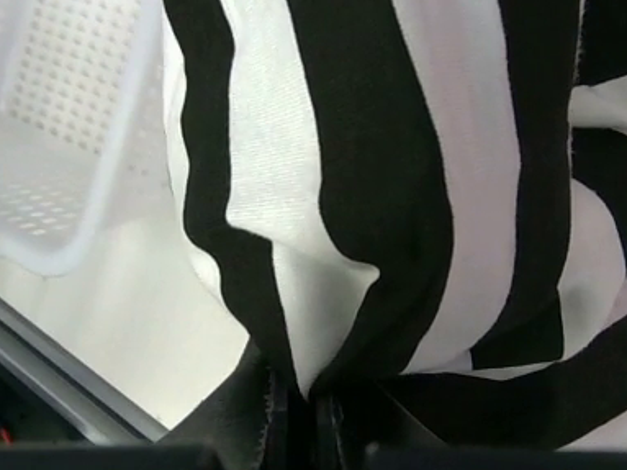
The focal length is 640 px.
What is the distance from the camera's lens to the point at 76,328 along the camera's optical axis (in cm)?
45.3

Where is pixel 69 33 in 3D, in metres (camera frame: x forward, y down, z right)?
(0.453, -0.142, -0.172)

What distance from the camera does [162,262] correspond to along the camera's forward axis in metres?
0.42

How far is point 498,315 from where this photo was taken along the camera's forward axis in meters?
0.10

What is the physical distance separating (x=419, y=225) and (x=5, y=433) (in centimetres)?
48.7

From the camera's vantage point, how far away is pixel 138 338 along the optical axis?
16.74 inches

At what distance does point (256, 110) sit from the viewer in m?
0.09

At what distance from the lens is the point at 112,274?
43.7 centimetres

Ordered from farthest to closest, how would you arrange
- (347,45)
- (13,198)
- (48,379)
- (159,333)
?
1. (48,379)
2. (159,333)
3. (13,198)
4. (347,45)

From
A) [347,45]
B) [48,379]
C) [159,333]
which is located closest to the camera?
[347,45]

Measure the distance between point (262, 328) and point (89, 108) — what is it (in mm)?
393

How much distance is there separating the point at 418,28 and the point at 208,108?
0.03 meters

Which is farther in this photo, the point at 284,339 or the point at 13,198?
the point at 13,198

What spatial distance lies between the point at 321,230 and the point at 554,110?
0.04m

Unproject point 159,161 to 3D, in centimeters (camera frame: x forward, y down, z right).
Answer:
(35.9, -4.1, -8.6)

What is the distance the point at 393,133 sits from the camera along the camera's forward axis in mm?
81

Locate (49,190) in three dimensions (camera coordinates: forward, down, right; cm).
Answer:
(41.1, -2.8, -16.9)

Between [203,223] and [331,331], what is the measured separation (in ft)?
0.09

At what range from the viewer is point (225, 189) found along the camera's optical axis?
9.4 cm

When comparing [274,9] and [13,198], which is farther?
[13,198]

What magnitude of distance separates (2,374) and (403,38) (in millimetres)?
493

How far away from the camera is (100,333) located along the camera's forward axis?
44.2 cm

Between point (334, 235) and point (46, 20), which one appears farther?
point (46, 20)
